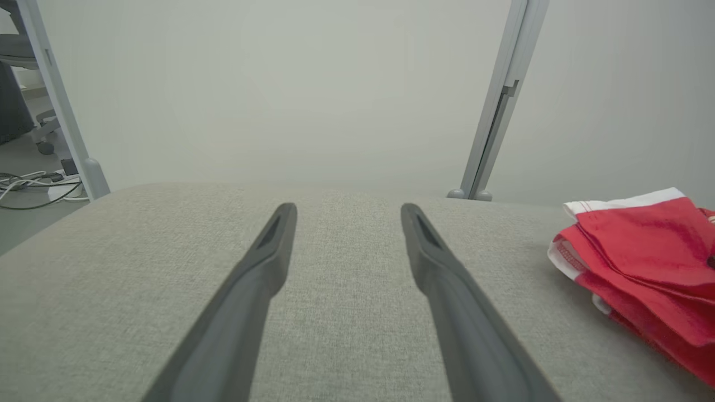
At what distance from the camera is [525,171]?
66.6cm

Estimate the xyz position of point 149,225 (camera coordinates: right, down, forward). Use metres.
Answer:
(-0.230, 0.036, 0.298)

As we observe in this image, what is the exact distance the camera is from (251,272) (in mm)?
70

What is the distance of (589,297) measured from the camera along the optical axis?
0.738 ft

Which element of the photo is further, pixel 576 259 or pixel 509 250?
pixel 509 250

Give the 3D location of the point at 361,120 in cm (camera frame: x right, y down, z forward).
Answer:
(1.2, -16.7, 63.2)

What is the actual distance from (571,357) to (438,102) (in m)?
0.524

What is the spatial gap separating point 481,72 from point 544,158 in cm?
26.7

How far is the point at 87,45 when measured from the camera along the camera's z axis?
58.9cm

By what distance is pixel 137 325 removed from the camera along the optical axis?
7.39 inches

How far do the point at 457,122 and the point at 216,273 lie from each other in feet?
1.868

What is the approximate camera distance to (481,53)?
0.545 m

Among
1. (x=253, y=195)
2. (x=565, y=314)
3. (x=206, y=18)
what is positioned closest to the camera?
(x=565, y=314)

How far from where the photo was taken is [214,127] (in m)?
0.666

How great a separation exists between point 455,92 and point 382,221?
0.408m

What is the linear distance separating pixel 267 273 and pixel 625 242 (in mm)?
285

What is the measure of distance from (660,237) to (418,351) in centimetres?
23.4

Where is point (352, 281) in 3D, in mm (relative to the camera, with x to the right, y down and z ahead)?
(-3, 75, 232)

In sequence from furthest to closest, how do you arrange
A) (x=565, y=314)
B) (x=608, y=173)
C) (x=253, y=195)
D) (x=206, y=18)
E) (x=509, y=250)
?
1. (x=608, y=173)
2. (x=206, y=18)
3. (x=253, y=195)
4. (x=509, y=250)
5. (x=565, y=314)

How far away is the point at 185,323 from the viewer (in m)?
0.191

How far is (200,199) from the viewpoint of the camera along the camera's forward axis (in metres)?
0.360

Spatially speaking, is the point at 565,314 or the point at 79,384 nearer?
the point at 79,384

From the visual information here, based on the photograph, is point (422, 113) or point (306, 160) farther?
point (306, 160)
